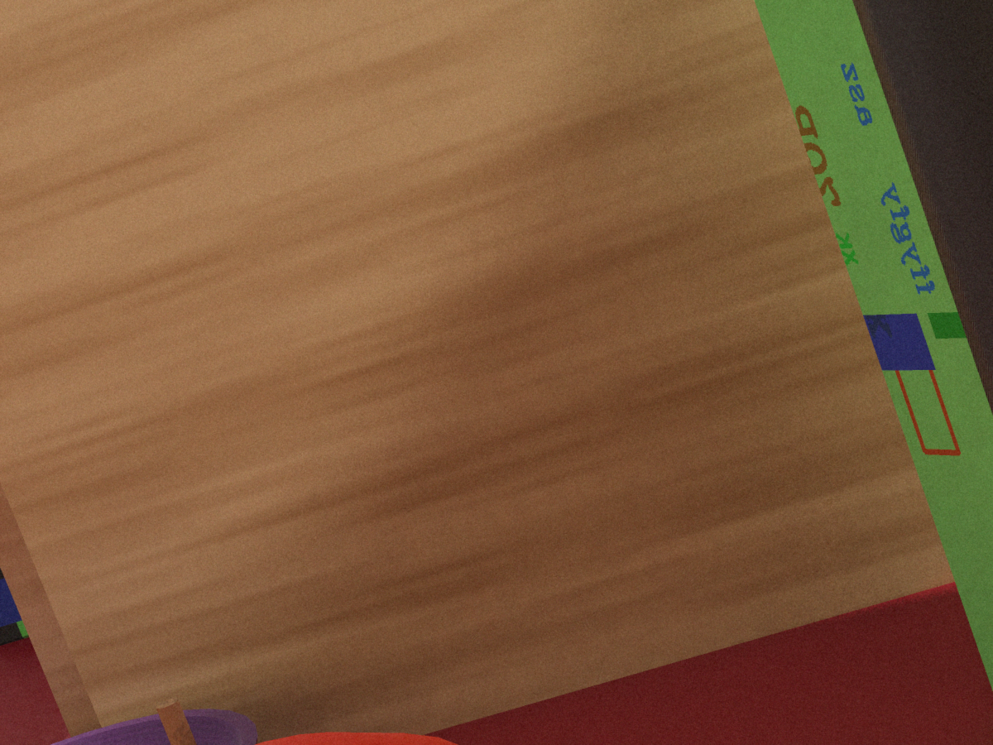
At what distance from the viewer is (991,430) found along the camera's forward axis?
1.433 ft

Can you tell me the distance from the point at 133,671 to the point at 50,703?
12.3cm

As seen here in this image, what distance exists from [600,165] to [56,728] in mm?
214

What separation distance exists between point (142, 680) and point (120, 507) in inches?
1.39

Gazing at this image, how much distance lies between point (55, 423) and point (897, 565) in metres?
0.16

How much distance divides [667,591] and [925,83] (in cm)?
30.6

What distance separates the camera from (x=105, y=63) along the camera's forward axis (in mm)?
530

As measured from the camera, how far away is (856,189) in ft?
1.44

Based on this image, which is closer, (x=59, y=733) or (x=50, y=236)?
(x=50, y=236)

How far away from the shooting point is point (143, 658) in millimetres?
560

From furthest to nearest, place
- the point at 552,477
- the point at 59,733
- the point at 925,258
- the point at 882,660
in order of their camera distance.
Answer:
the point at 59,733
the point at 552,477
the point at 882,660
the point at 925,258

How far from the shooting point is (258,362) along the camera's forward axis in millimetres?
540

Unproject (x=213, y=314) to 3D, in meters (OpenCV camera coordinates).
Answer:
(-0.053, -0.011, 0.539)

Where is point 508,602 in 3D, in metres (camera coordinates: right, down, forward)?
(0.002, 0.043, 0.545)

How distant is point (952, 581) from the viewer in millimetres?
529

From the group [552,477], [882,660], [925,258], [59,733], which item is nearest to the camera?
[925,258]

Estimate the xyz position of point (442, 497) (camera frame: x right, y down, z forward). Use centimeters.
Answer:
(-1.0, 2.3, 54.1)

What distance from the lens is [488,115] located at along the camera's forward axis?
521mm

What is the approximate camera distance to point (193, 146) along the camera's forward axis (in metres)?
0.53

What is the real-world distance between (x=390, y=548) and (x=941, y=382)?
140 millimetres

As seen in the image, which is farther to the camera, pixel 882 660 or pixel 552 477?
pixel 552 477

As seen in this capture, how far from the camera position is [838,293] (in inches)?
20.42

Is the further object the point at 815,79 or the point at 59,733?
the point at 59,733
